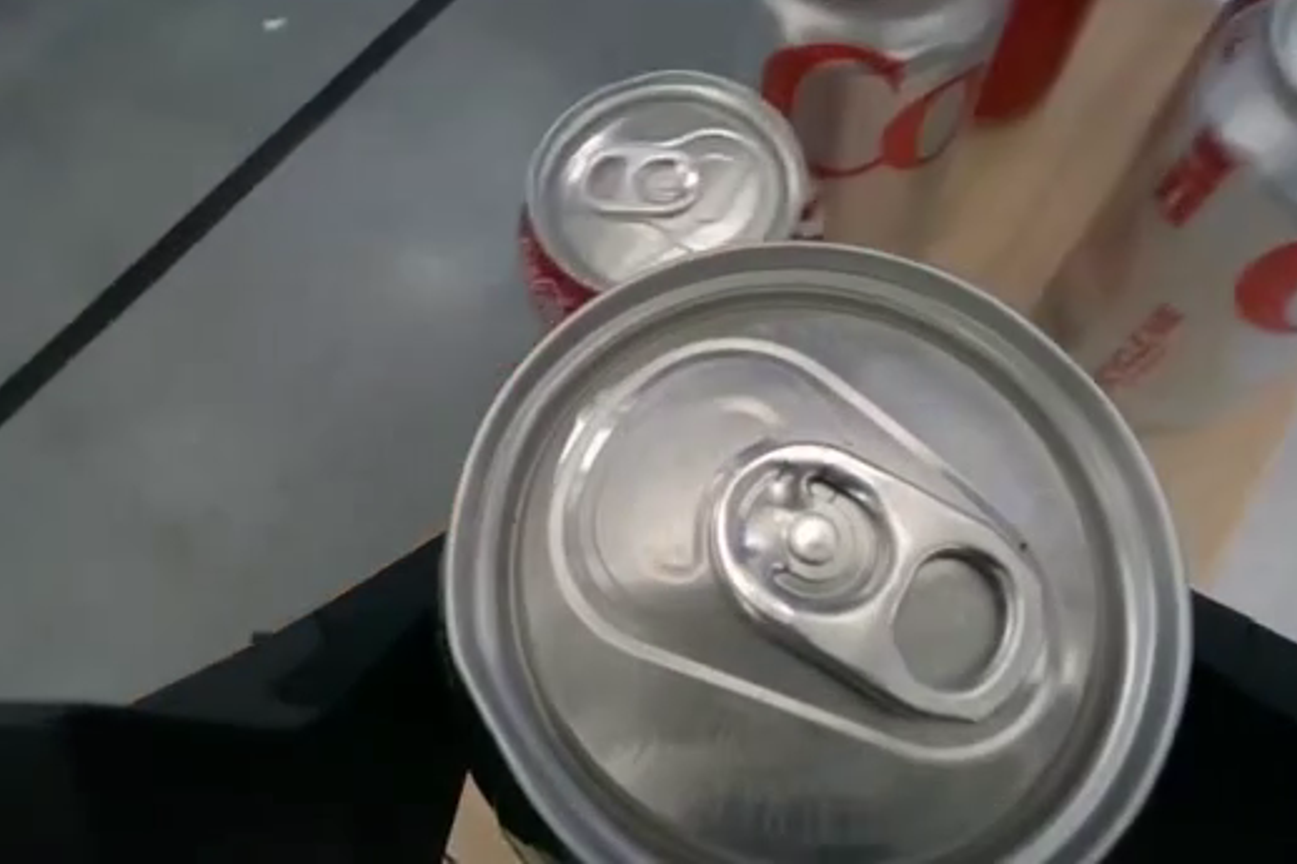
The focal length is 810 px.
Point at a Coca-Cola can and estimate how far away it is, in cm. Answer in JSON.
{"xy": [669, 179], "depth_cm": 16.0}
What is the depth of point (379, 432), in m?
1.334
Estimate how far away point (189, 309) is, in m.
1.468
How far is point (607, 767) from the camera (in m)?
0.070
